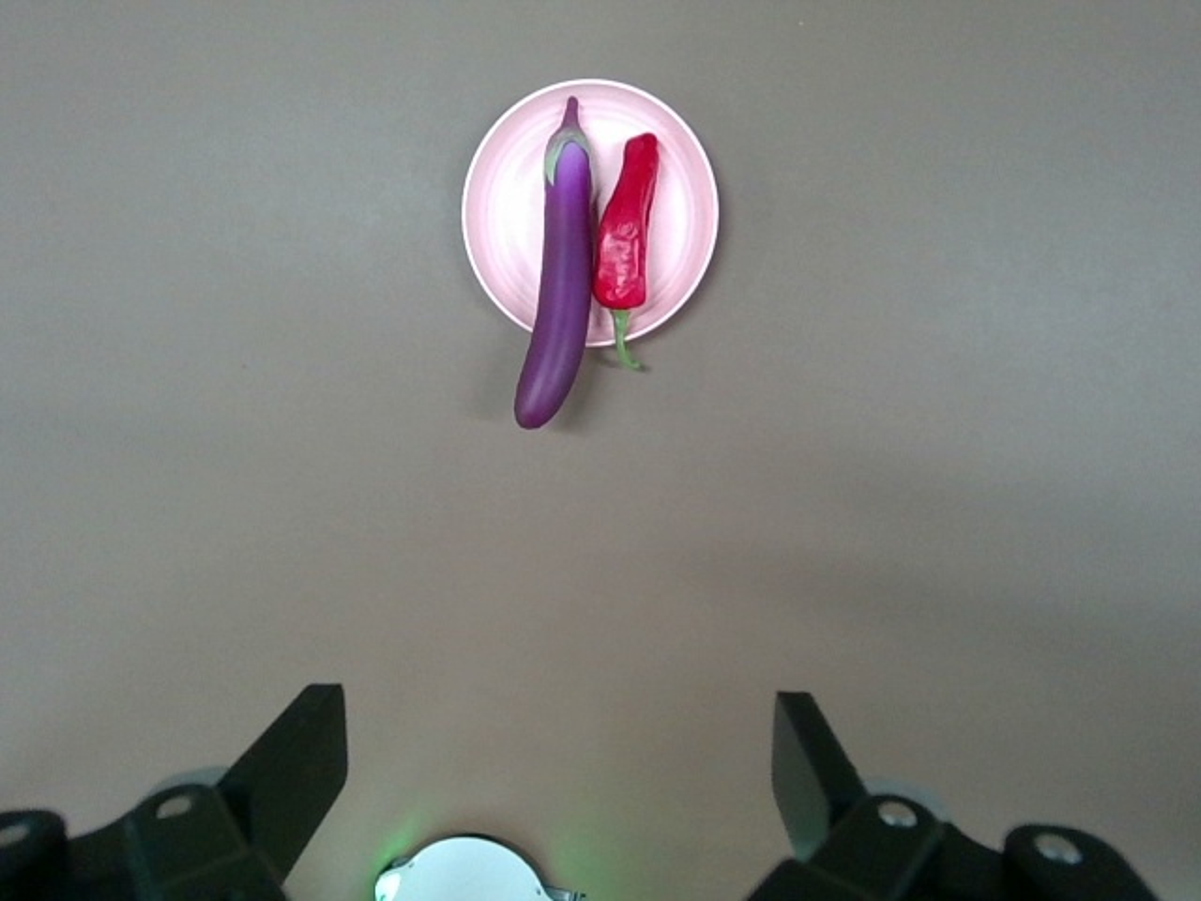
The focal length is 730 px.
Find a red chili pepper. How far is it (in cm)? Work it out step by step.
Pixel: (620, 282)
Opposite edges: (615, 336), (633, 138)
Apparent size = √((633 - 615)² + (336 - 138)²) = 199 px
Physical size ≈ 14.8 cm
Depth = focal length × physical size / apparent size = 730 × 14.8 / 199 = 54.3 cm
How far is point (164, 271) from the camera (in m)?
0.610
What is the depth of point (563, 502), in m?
0.628
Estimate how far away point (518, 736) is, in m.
0.674
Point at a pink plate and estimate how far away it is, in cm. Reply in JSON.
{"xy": [501, 192], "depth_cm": 57.6}
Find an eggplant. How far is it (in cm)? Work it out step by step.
Pixel: (565, 286)
Opposite edges: (544, 423), (580, 128)
Apparent size = √((580 - 544)² + (423 - 128)²) = 297 px
Physical size ≈ 22.3 cm
Depth = focal length × physical size / apparent size = 730 × 22.3 / 297 = 54.8 cm
